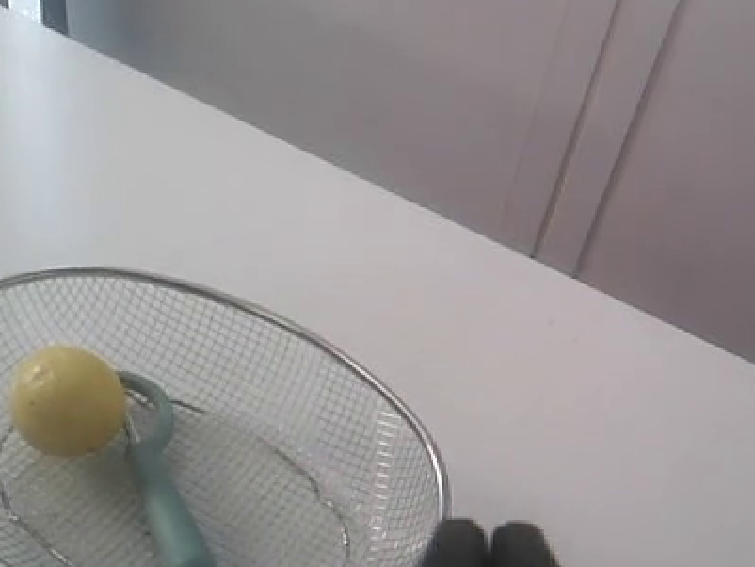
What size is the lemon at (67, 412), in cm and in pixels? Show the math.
Actual size ≈ 5.9 cm
Opposite edges: (67, 345), (67, 454)
Size in pixels = 454 − 345 = 109 px
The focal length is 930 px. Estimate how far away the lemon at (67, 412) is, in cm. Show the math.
Distance = focal length × actual size / size in pixels = 930 × 5.9 / 109 = 50.3 cm
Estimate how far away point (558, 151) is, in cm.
123.2
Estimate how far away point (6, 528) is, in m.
0.489
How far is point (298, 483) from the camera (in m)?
0.557
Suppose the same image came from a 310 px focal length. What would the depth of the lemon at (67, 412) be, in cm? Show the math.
Distance = focal length × actual size / size in pixels = 310 × 5.9 / 109 = 16.8 cm
